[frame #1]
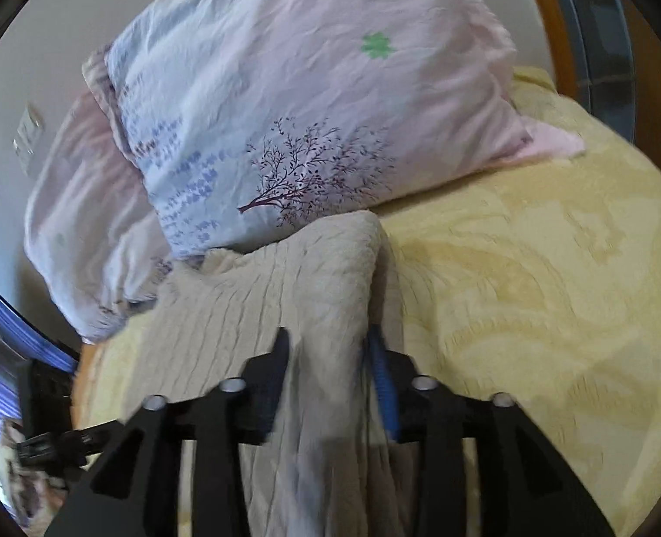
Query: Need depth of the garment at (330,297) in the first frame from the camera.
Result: 117 mm
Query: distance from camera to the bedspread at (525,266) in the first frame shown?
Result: 138 mm
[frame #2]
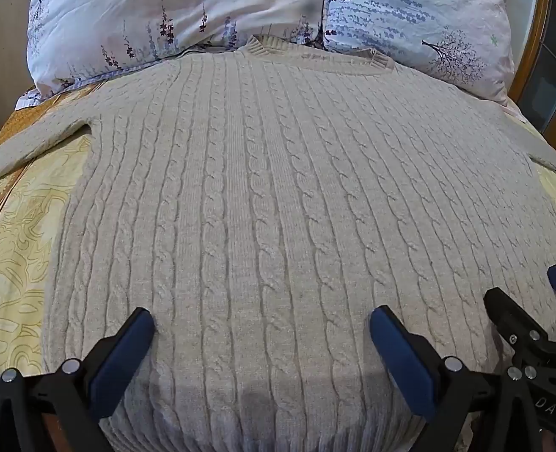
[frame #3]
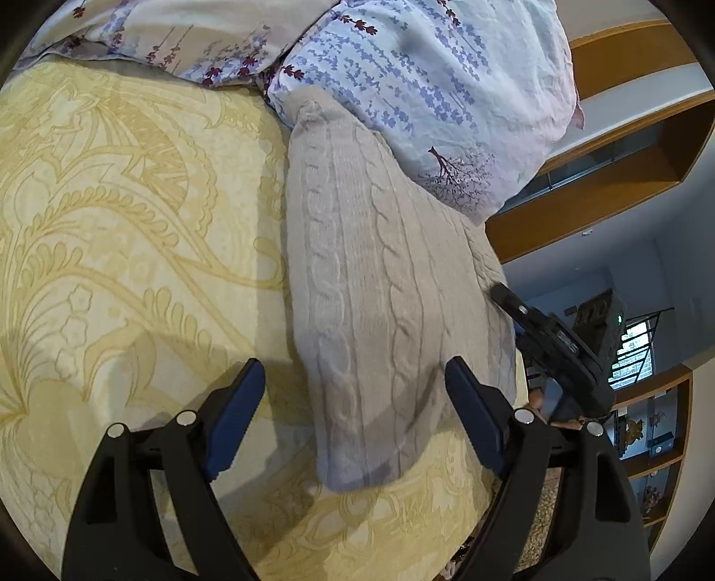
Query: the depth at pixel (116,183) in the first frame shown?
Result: 269 mm
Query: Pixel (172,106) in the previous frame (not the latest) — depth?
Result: 212 mm
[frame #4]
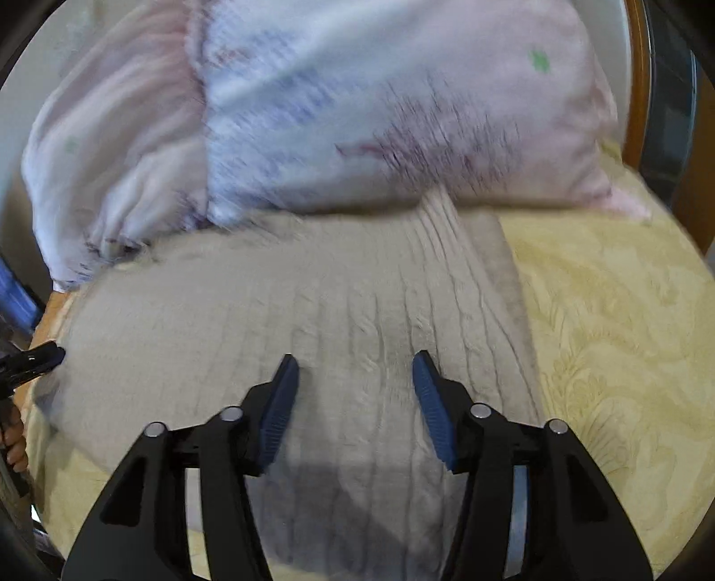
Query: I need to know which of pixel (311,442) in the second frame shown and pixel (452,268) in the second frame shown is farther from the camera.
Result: pixel (452,268) in the second frame shown
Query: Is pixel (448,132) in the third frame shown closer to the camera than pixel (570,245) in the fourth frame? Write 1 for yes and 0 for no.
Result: 0
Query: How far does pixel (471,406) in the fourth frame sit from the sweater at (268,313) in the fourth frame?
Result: 115 mm
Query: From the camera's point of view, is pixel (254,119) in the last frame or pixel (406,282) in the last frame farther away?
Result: pixel (254,119) in the last frame
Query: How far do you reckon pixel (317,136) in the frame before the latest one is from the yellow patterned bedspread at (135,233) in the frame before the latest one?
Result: 117 mm
